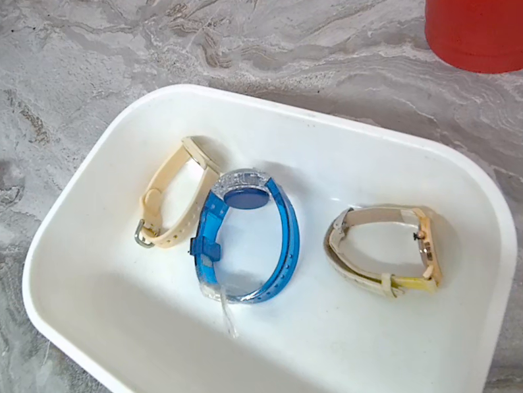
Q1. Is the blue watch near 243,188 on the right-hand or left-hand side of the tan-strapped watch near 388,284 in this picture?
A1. left

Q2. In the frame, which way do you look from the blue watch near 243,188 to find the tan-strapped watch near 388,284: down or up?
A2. down

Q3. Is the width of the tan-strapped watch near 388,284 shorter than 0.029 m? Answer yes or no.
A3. no

